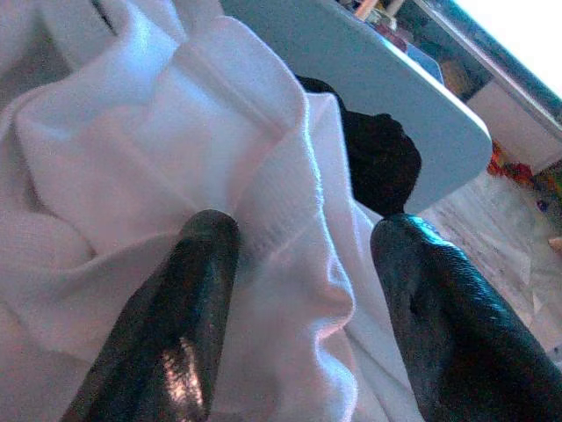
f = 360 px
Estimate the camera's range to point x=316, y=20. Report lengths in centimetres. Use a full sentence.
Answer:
Point x=316, y=20 sits 28.8 cm from the camera.
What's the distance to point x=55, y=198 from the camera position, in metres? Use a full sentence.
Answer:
Point x=55, y=198 is at a depth of 0.095 m.
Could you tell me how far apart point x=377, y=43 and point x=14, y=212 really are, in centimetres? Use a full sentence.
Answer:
The direct distance between point x=377, y=43 and point x=14, y=212 works out to 28.5 cm.
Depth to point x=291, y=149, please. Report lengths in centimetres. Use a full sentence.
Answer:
The estimated depth of point x=291, y=149 from the camera is 9.3 cm.
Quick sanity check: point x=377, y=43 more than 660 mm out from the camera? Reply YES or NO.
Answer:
NO
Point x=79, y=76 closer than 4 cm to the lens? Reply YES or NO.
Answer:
NO
